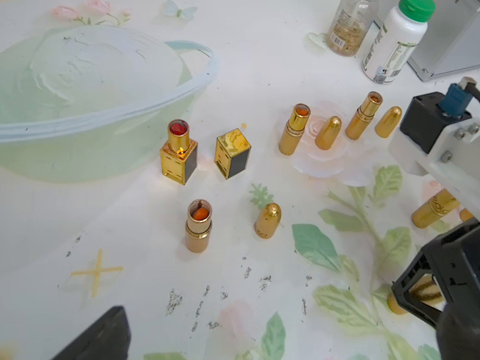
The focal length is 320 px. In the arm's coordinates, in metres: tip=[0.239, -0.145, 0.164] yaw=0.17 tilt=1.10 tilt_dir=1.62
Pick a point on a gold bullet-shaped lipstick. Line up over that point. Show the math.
Gold bullet-shaped lipstick: at (370, 106)
Where the gripper would land: (234, 358)
Error right in the picture ≈ 0.118 m
Error up in the picture ≈ 0.209 m
Picture right, in the arm's axes = (cos(yaw), sin(yaw)) = (cos(0.17), sin(0.17)) = (0.986, 0.169)
Picture up, in the arm's axes = (-sin(yaw), cos(yaw)) = (-0.169, 0.986)
Move = error right × picture right + error up × picture up = 0.118 × (0.986, 0.169) + 0.209 × (-0.169, 0.986) = (0.081, 0.226) m
Goal = tip + move = (0.239, -0.145) + (0.081, 0.226) = (0.320, 0.081) m
Length of the move = √(0.081² + 0.226²) = 0.240 m
Lined up to begin with (within 0.02 m)? 0.240 ≥ 0.02, so no
